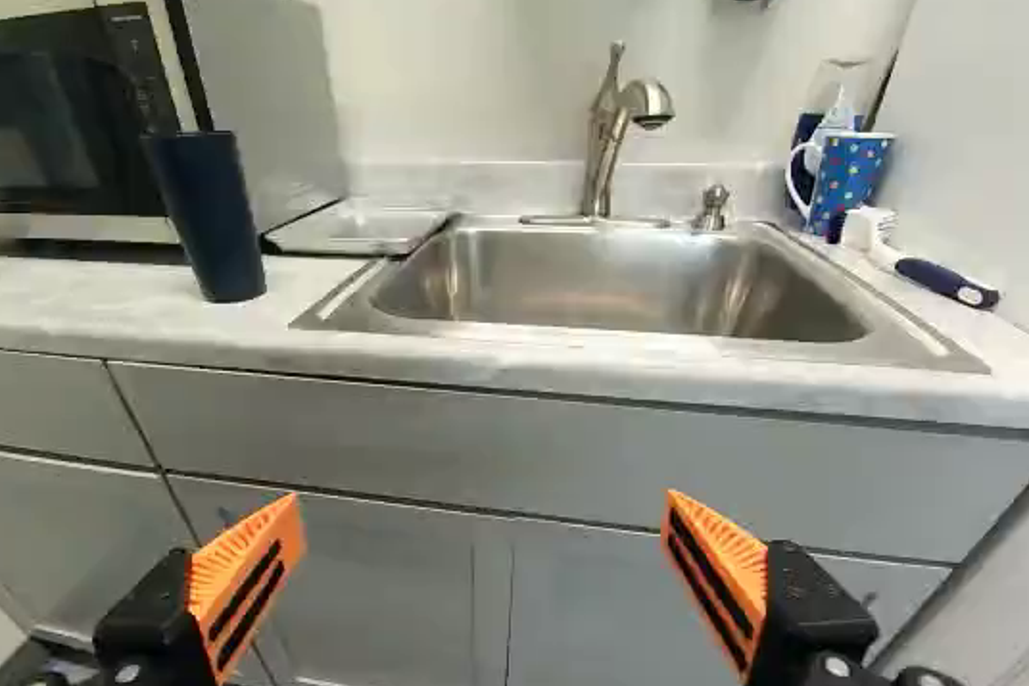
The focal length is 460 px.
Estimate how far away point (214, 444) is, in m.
0.53
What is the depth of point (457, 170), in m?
0.88
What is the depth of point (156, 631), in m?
0.11
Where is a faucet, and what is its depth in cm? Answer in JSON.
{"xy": [609, 137], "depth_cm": 69.1}
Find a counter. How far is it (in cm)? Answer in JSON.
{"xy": [60, 314], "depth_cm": 49.9}
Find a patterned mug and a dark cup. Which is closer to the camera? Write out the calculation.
Patterned mug: at (849, 175), depth ~ 65.3 cm
Dark cup: at (208, 216), depth ~ 46.5 cm
Depths: 46.5 < 65.3
Closer to the camera: dark cup
